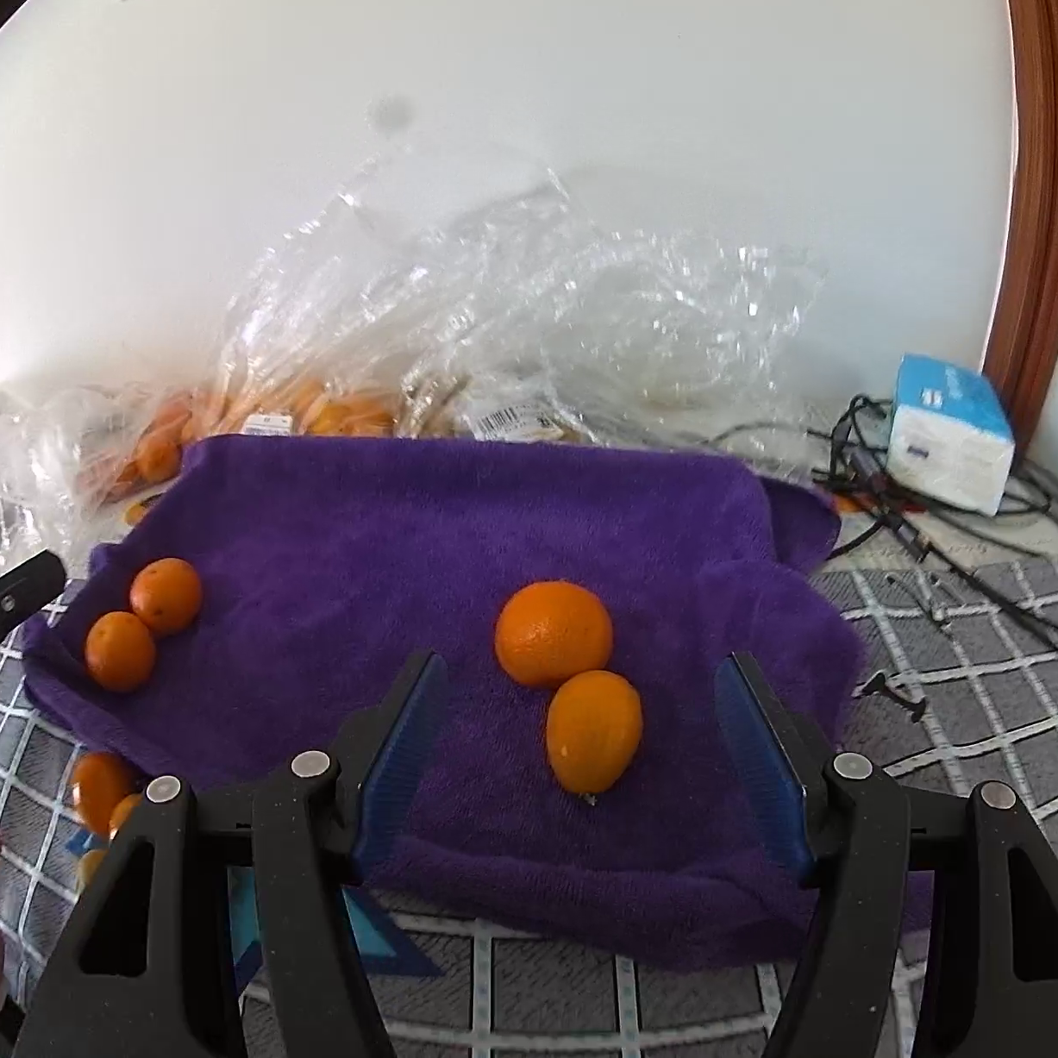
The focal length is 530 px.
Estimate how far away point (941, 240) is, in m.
0.338
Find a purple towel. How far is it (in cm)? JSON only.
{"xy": [486, 523], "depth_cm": 27.3}
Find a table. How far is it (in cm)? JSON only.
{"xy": [1029, 661], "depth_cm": 19.1}
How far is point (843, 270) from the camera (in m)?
0.363
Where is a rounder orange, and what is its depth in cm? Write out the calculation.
Location: (554, 635)
Edge pixels: (495, 634), (613, 634)
Apparent size = 613 − 495 = 118 px
True size ≈ 4.2 cm
Depth = focal length × true size / apparent size = 530 × 4.2 / 118 = 18.9 cm
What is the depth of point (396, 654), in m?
0.208
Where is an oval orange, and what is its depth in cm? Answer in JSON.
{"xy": [594, 729], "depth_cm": 15.7}
